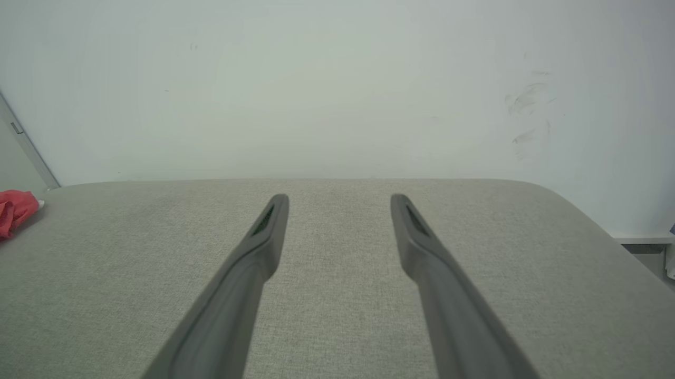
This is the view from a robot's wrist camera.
Query: Estimate how far from the lens point <358, 210> is. (Unit: cm) Number only.
Result: 39.3
Query: How much distance lies between point <271, 48> and point <578, 288>, point to point (cm)? Number only.
Result: 65.0
Query: Determine the additional camera distance of point <336, 208> over point <578, 288>. (Unit: cm) Number only.
Result: 13.7
Query: I'd like the distance from the camera to point <295, 65>. (Unit: cm) Number only.
Result: 57.2
Query: What's the length of the vector from point <115, 78> to point <295, 65> (cm)? Number only.
Result: 46.8
Query: How far off is point <336, 208> from point <376, 142> (cm)? Number only.
Result: 29.7
